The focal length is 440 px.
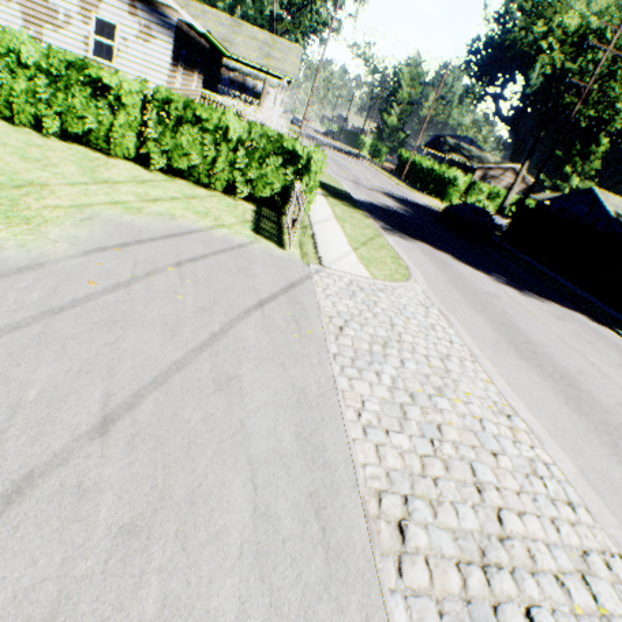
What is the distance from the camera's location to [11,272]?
589 centimetres

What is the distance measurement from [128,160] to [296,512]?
43.7 feet

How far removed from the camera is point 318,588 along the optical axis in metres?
3.21

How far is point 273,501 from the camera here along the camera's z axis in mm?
3846

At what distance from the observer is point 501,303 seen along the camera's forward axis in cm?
1405

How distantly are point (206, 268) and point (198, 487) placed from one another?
5.26 metres

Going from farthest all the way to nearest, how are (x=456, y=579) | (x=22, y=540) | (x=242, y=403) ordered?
(x=242, y=403), (x=456, y=579), (x=22, y=540)

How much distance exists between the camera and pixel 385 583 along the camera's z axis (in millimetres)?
3431

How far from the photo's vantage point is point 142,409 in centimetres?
436

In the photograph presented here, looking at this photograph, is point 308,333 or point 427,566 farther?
point 308,333

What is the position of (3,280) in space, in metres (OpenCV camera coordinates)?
(-3.92, -0.37, 5.65)

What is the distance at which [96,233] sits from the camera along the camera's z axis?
801cm

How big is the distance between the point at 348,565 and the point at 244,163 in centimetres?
1246

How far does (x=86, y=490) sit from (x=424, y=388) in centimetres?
494

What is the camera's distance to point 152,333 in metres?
5.69

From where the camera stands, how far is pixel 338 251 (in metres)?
12.4

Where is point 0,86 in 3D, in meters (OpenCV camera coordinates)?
(-8.44, -6.04, 12.55)

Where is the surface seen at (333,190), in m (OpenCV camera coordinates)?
(1.21, -6.26, 23.71)

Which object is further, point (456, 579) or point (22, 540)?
point (456, 579)

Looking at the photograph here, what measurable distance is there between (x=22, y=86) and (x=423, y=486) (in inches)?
566

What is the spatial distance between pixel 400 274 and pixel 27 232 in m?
8.85

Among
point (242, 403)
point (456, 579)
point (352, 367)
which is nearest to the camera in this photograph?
point (456, 579)

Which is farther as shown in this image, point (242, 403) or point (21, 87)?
point (21, 87)
